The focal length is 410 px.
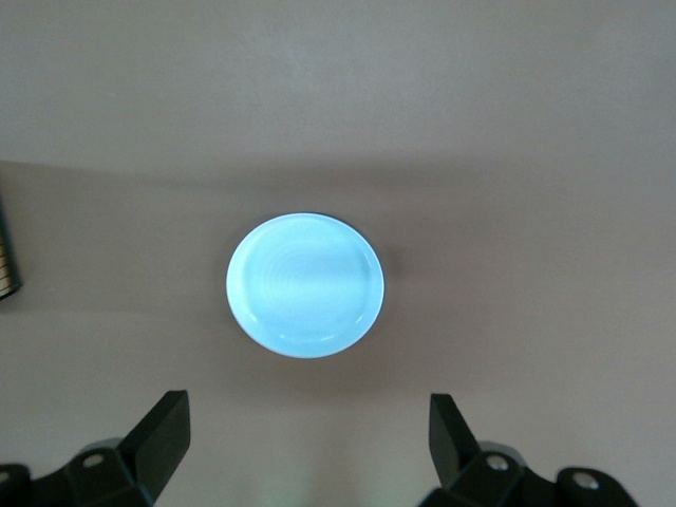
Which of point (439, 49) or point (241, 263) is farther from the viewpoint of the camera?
point (241, 263)

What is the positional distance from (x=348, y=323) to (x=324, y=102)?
0.261 m

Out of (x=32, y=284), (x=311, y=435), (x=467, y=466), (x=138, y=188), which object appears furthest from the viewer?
(x=311, y=435)

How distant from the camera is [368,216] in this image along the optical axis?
1.556 ft

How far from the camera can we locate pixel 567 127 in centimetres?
44.3

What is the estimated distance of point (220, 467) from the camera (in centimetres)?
59.1

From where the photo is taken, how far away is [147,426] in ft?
0.405

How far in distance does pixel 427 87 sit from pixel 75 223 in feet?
1.404

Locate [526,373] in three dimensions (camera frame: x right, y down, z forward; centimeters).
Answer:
(24.8, 15.8, 54.3)

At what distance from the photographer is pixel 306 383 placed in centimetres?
54.7

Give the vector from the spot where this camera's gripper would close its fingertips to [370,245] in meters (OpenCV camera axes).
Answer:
(0.045, -0.071, 0.312)

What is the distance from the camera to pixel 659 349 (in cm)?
53.3

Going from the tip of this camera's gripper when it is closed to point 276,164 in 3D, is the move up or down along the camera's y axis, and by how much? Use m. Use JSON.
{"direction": "up", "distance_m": 0.161}

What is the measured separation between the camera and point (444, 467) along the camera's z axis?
0.126 metres

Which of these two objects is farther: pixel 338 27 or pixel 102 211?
pixel 102 211

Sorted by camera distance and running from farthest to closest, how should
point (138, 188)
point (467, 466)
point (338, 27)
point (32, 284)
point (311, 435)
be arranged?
point (311, 435), point (32, 284), point (138, 188), point (338, 27), point (467, 466)

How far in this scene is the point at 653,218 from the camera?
18.74 inches

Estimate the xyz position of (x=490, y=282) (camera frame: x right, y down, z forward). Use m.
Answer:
(0.184, 0.034, 0.501)

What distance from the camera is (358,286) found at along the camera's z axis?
49.9 centimetres

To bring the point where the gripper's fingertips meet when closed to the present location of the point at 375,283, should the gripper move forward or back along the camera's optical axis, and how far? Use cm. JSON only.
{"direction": "forward", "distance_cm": 33.1}

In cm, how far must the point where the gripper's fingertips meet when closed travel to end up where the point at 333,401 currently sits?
41.6

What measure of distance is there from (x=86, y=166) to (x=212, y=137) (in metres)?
0.148

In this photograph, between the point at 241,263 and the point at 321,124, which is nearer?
the point at 321,124

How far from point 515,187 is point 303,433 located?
428 mm

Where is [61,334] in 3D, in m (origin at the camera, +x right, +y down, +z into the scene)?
(-0.359, 0.102, 0.521)

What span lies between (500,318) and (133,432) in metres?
0.476

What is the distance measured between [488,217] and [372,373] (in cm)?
24.9
